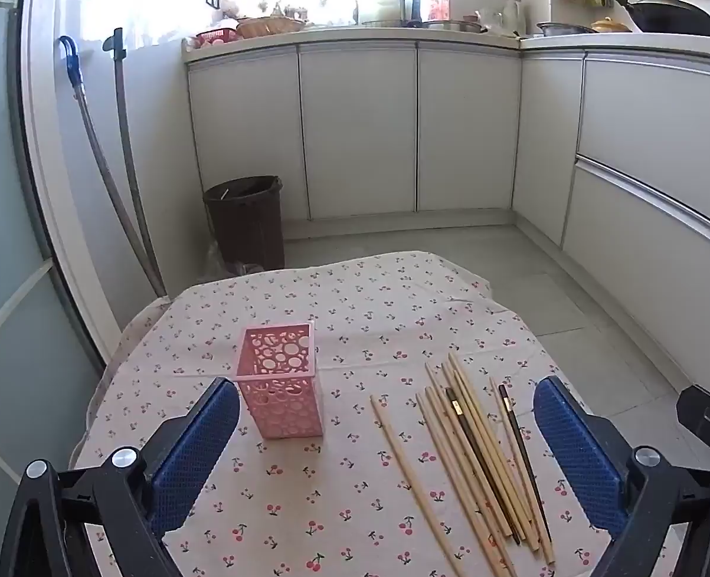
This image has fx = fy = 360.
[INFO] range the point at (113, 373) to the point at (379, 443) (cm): 41
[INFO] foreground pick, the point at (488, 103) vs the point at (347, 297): point at (347, 297)
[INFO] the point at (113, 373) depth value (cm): 46
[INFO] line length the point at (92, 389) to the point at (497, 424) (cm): 57
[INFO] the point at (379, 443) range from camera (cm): 35
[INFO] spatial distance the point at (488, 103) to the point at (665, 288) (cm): 90
